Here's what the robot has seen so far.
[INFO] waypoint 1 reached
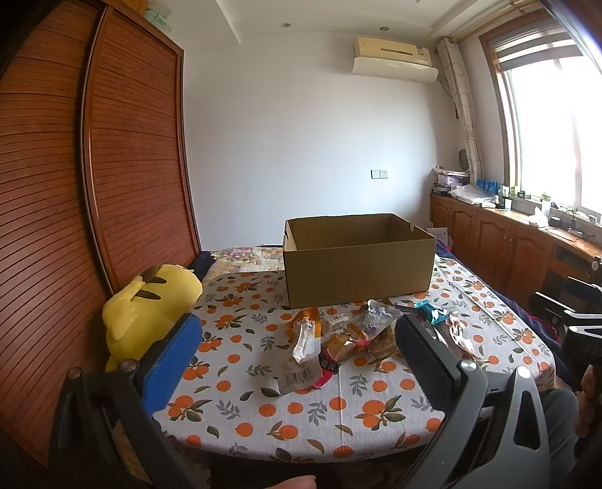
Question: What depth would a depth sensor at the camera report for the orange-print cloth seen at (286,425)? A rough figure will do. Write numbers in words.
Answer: twenty-one centimetres

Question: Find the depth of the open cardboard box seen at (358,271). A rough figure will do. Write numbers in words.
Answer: forty-two centimetres

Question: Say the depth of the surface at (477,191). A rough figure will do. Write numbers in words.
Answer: one hundred fifty-three centimetres

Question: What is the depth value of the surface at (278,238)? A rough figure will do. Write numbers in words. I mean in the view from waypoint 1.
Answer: two hundred twenty-nine centimetres

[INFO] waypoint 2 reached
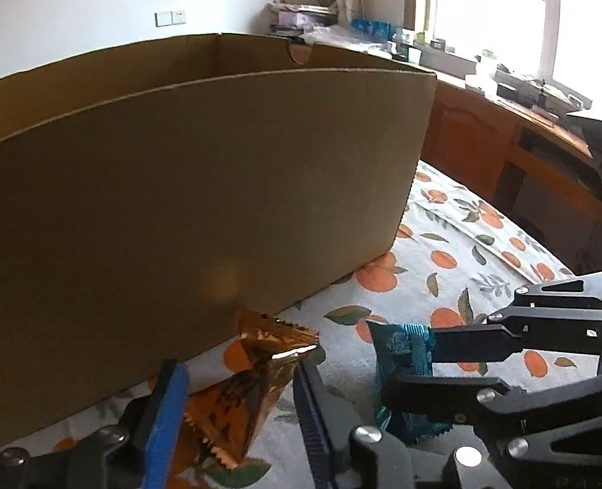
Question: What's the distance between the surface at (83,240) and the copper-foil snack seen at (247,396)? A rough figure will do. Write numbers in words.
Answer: eight centimetres

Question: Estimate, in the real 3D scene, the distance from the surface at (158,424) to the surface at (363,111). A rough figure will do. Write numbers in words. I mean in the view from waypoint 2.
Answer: thirteen centimetres

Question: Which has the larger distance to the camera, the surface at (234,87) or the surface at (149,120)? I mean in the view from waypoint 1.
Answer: the surface at (234,87)

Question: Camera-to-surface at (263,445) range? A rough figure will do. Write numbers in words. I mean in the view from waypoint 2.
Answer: twelve centimetres

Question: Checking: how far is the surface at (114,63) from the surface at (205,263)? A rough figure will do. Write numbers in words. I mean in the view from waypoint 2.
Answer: twenty-four centimetres

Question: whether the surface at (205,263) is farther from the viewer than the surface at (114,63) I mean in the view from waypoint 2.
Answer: nope

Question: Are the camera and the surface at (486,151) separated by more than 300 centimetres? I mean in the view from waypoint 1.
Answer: nope

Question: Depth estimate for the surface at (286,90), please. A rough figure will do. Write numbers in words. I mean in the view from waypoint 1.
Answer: one hundred seventy-eight centimetres

